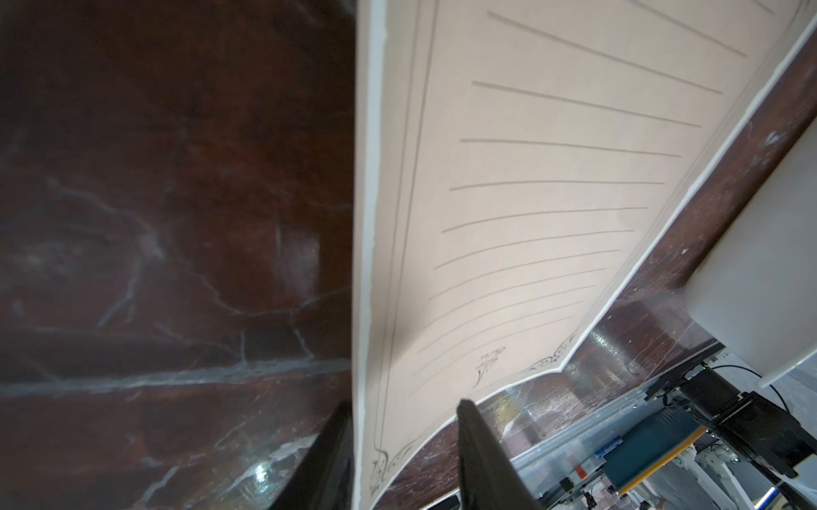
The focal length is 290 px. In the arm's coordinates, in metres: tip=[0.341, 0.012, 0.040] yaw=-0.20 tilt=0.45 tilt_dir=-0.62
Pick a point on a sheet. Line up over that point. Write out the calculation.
Sheet: pixel (530, 177)
Spot straight below the gripper: (385, 361)
Error right in the picture: about 0.052 m
Error up in the picture: about 0.061 m
Picture right, in the arm's axes = (cos(yaw), sin(yaw)) = (cos(-0.20), sin(-0.20)) = (0.980, -0.199)
Picture up, in the arm's axes = (-sin(yaw), cos(yaw)) = (0.199, 0.980)
Move = error right * picture right + error up * picture up = 0.052 * (0.980, -0.199) + 0.061 * (0.199, 0.980) = (0.063, 0.049) m
Goal = tip + move = (0.341, 0.012) + (0.063, 0.049) = (0.404, 0.061) m
Length of the move = sqrt(0.063^2 + 0.049^2) = 0.080 m
Already lined up (within 0.02 m)? 0.080 >= 0.02, so no
